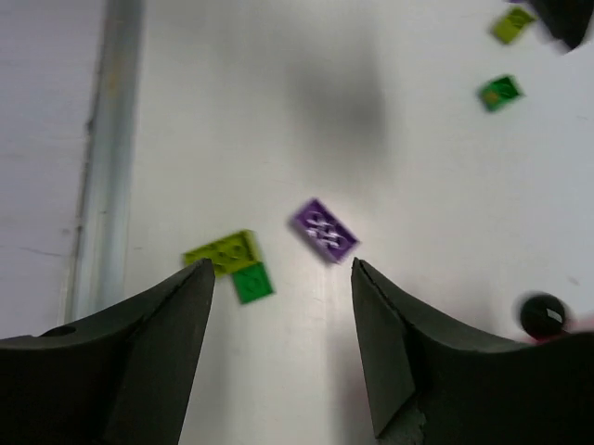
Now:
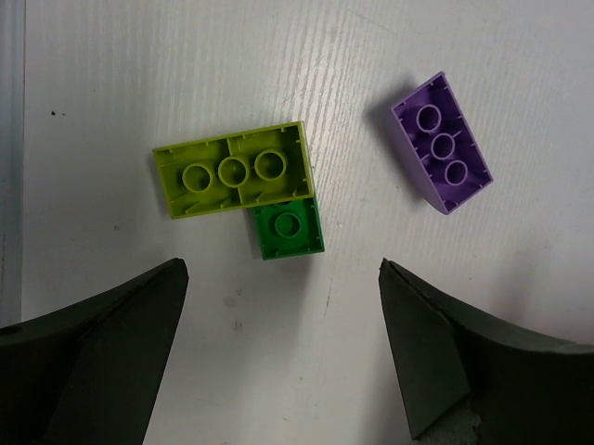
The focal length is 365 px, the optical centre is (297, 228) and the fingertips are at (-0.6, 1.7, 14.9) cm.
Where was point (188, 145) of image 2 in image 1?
[199, 248]
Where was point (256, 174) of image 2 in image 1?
[232, 256]
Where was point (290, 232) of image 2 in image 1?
[255, 287]
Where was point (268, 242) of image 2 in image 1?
[245, 296]
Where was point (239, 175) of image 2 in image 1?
[224, 258]
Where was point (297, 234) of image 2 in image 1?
[259, 287]
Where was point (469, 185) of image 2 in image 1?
[348, 247]
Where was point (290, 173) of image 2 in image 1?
[248, 254]
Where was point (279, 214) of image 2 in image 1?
[248, 279]
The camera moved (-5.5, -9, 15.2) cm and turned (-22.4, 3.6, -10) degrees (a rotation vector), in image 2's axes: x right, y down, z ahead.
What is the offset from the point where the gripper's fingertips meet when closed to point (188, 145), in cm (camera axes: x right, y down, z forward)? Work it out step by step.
Same point in image 1: (199, 248)
Lens distortion: small
Corrected for the turn = (199, 248) rotated by (22.4, -3.6, 10) degrees = (177, 78)
Shift in y = 78 − 145 = -67 px
Pixels from centre = 78 − 228 = -150 px
Depth = (focal length × move down − pixels from centre × move ahead) / shift = (365 × (-9) − (-150) × 15.2) / (-67) = (-3285 − (-2280)) / (-67) = -1005 / (-67) = 15.0 cm
Right of the camera = (x − centre x) × depth / focal length = (188 − 297) × 15.0 / 365 = -4.5 cm
Down from the camera = (y − centre y) × depth / focal length = (145 − 228) × 15.0 / 365 = -3.4 cm
Offset = (right, down, depth) − fingertips = (-4.5, -3.4, 15.0) − (-0.6, 1.7, 14.9) = (-3.9, -5.1, 0.1) cm
Between the fingers? no
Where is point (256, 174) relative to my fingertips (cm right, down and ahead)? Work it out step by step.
Same point in image 1: (232, 256)
Lens distortion: small
Corrected for the turn = (232, 256) rotated by (22.4, -3.6, 10) degrees = (213, 94)
Shift in y = 94 − 174 = -80 px
Pixels from centre = 94 − 228 = -134 px
Depth = (focal length × move down − pixels from centre × move ahead) / shift = (365 × (-9) − (-134) × 15.2) / (-80) = (-3285 − (-2036.8)) / (-80) = -1248.2 / (-80) = 15.6 cm
Right of the camera = (x − centre x) × depth / focal length = (256 − 297) × 15.6 / 365 = -1.8 cm
Down from the camera = (y − centre y) × depth / focal length = (174 − 228) × 15.6 / 365 = -2.3 cm
Offset = (right, down, depth) − fingertips = (-1.8, -2.3, 15.6) − (-0.6, 1.7, 14.9) = (-1.2, -4.0, 0.7) cm
Between the fingers? no
